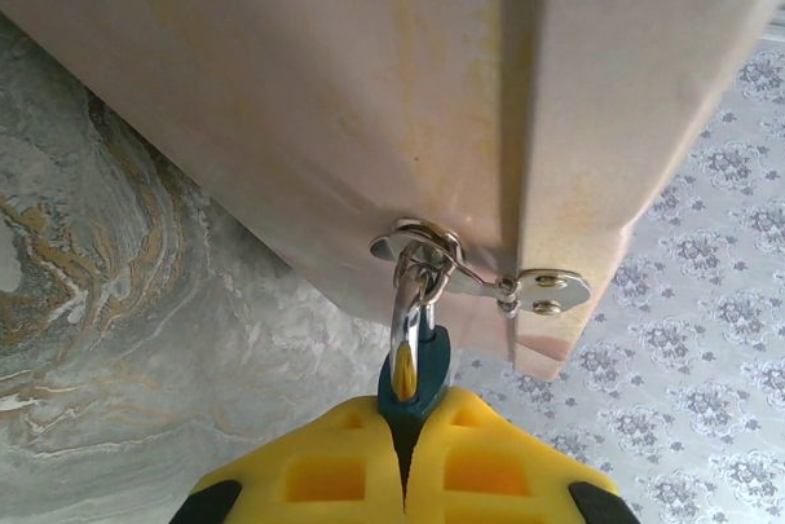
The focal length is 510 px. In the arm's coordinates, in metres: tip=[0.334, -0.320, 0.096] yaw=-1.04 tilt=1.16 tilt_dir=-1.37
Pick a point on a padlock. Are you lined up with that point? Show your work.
Padlock: at (413, 377)
Where the gripper would land if lowered vertically: (97, 293)
Gap right in the image ~ 0.000 m
Gap up in the image ~ 0.018 m, ignoring height (the point only appears below the landing spot because of the viewpoint)
Image right, in the arm's axes = (cos(yaw), sin(yaw)) = (cos(-1.04), sin(-1.04)) = (0.506, -0.862)
Image up, in the arm's axes = (-sin(yaw), cos(yaw)) = (0.862, 0.506)
Move = gap right * image right + gap up * image up = 0.000 * (0.506, -0.862) + 0.018 * (0.862, 0.506) = (0.016, 0.009) m
Goal = tip + move = (0.334, -0.320) + (0.016, 0.009) = (0.350, -0.311) m
Length of the move = sqrt(0.016**2 + 0.009**2) = 0.018 m
Lined up (within 0.02 m)? 0.018 < 0.02, so yes
